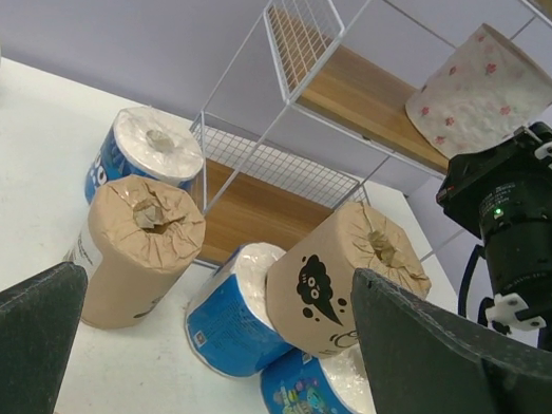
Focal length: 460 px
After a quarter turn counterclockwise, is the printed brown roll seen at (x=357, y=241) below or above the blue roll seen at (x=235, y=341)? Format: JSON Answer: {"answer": "above"}
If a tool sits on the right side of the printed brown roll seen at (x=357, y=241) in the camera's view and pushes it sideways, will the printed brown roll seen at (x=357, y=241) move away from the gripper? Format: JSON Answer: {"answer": "no"}
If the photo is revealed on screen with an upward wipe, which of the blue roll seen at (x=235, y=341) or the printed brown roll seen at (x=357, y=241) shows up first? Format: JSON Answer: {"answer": "the blue roll"}
